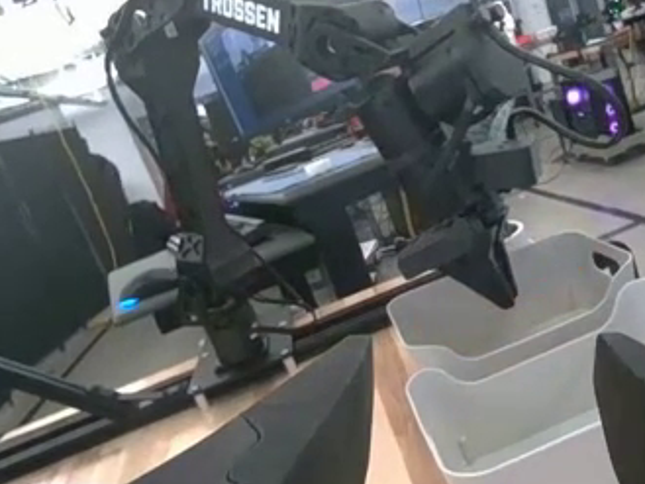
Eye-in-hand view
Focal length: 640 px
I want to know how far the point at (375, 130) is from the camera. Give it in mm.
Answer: 507 millimeters.
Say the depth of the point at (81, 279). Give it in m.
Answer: 4.584 meters.
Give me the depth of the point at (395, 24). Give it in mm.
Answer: 496 millimeters.
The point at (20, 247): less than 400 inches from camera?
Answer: Yes.
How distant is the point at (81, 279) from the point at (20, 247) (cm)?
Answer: 44.6 centimeters.
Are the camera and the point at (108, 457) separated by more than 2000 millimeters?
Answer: No.
